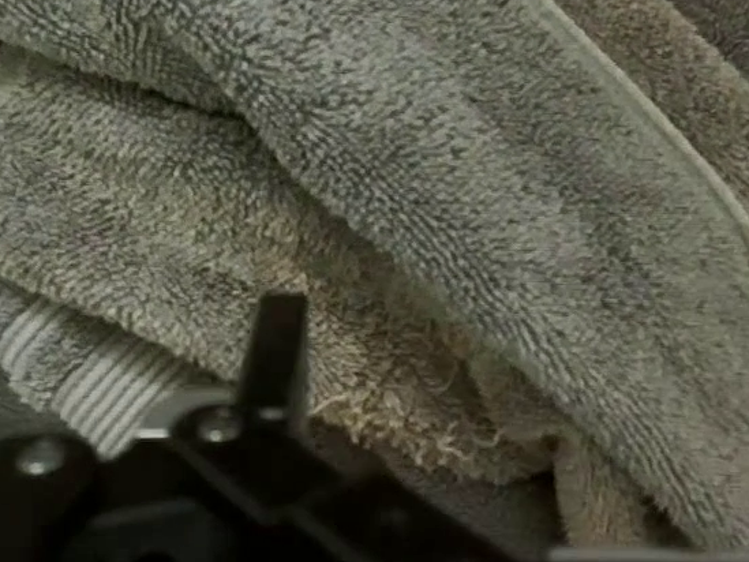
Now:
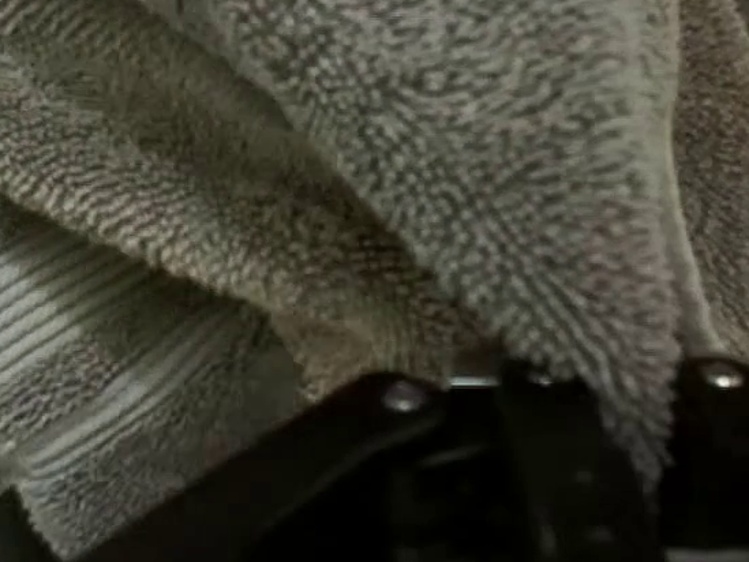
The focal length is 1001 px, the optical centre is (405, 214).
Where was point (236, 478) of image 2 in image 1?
on the gripper
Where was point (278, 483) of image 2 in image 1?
on the gripper
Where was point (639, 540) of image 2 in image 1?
on the gripper
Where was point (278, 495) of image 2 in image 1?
on the gripper
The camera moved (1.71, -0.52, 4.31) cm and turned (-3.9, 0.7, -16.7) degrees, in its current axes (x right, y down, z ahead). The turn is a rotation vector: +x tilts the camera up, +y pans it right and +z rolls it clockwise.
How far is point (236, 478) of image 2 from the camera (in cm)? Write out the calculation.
Same point in image 1: it moves with the camera, so can't triangulate
Depth ≈ 10.4 cm
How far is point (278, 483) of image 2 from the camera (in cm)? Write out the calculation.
Same point in image 1: it moves with the camera, so can't triangulate
Depth ≈ 10.3 cm
